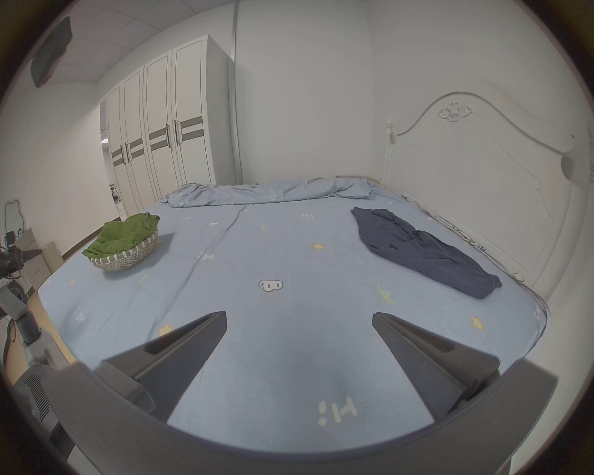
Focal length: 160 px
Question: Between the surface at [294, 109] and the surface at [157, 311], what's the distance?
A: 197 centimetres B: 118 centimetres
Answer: A

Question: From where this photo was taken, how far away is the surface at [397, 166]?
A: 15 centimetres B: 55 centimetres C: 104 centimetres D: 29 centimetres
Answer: C

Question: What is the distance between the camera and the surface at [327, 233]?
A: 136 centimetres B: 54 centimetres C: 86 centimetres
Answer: B

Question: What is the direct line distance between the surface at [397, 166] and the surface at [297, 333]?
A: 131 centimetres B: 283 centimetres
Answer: A

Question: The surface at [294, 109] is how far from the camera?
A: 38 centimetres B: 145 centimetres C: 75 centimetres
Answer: B

